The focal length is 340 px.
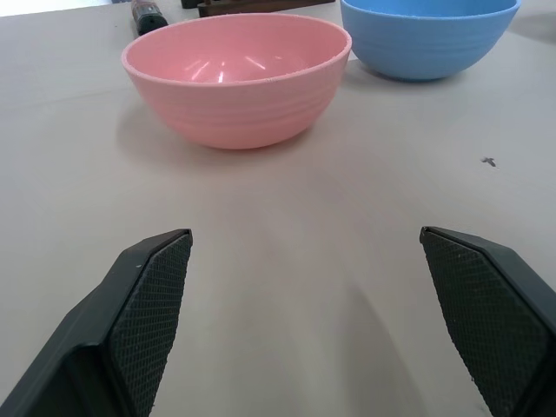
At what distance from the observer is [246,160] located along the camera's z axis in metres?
0.219

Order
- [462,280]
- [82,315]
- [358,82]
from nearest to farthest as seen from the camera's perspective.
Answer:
[82,315]
[462,280]
[358,82]

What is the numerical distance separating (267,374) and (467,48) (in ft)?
0.850

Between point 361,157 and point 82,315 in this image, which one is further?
point 361,157

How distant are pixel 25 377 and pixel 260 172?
0.165m

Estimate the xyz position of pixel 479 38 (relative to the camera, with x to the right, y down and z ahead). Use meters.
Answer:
(0.143, -0.122, 0.241)

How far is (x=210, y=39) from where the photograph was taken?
0.269m

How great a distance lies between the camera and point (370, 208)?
17.9 cm

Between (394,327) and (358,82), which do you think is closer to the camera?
(394,327)

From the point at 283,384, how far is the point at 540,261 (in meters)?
0.122

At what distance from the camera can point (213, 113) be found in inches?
7.03

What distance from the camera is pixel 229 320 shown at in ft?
0.431

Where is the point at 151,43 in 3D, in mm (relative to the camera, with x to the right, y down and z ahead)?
(-86, -116, 236)

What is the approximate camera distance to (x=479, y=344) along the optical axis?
74mm

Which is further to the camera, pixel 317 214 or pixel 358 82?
pixel 358 82

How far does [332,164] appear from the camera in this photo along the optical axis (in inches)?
8.30

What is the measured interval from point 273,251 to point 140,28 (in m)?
0.381

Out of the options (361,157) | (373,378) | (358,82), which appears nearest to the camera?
(373,378)

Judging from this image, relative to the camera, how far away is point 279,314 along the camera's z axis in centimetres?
13.4

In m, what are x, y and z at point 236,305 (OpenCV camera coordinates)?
(-0.016, 0.038, 0.137)

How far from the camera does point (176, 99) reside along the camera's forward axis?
17.5cm

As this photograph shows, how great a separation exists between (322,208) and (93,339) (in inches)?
5.43

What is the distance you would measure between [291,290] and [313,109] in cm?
11.1
